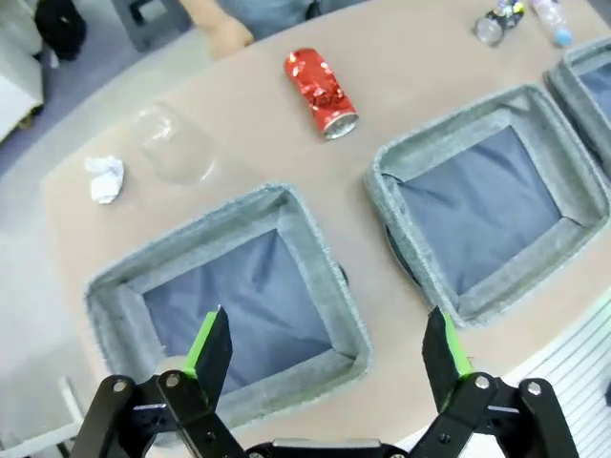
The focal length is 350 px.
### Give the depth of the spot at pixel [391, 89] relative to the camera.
Approx. 17.9 in.

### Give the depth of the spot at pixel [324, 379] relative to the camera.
Approx. 14.7 in.

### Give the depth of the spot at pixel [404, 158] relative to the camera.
Approx. 16.6 in.

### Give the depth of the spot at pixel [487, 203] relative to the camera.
Approx. 16.3 in.

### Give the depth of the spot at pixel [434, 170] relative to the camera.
Approx. 16.7 in.

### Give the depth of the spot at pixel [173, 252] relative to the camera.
Approx. 15.6 in.

